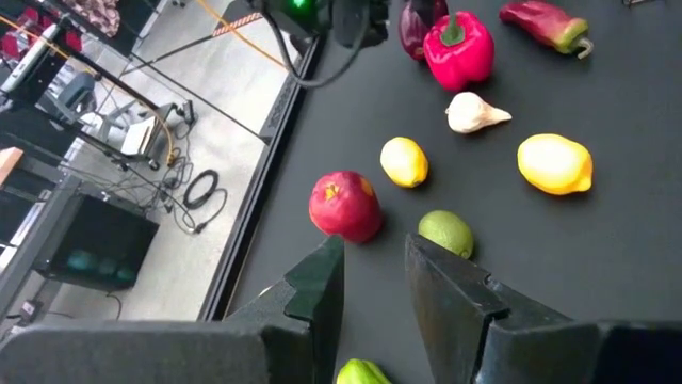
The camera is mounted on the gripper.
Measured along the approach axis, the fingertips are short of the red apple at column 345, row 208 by 23.7cm.
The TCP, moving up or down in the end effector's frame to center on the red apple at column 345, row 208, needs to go 8.0cm down.
